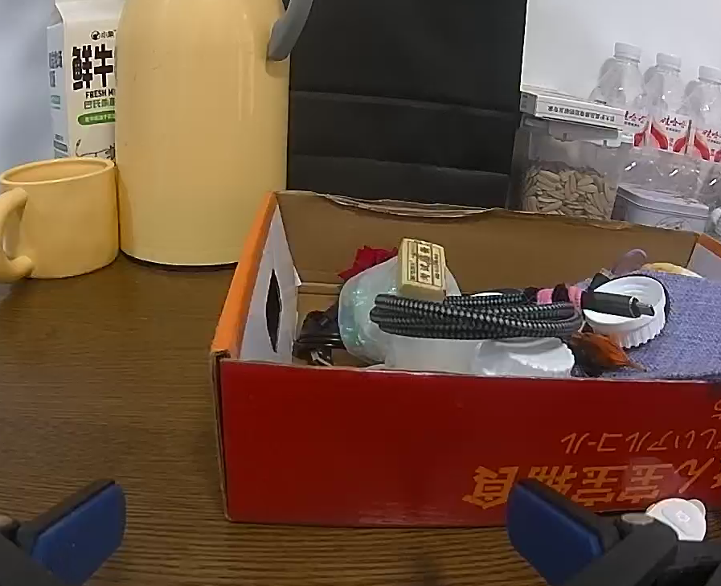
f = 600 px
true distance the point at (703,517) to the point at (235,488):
7.4 inches.
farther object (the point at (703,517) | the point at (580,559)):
The point at (703,517).
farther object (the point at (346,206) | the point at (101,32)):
The point at (101,32).
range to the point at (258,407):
7.3 inches.
